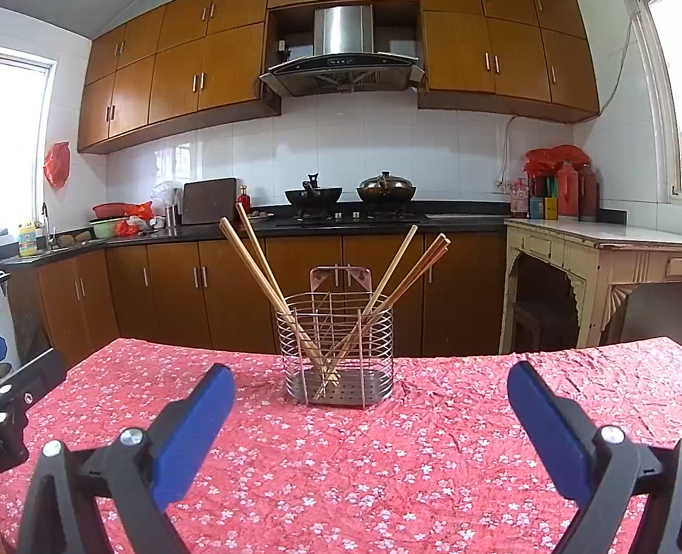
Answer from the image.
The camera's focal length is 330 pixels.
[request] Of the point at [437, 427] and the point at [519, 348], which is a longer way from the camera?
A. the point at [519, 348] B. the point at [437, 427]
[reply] A
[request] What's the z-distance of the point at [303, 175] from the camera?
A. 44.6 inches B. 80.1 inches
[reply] B
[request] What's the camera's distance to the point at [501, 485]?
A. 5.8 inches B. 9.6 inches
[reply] B
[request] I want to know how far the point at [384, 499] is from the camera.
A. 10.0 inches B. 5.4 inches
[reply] A
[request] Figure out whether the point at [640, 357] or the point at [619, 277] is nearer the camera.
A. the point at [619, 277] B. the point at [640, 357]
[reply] B
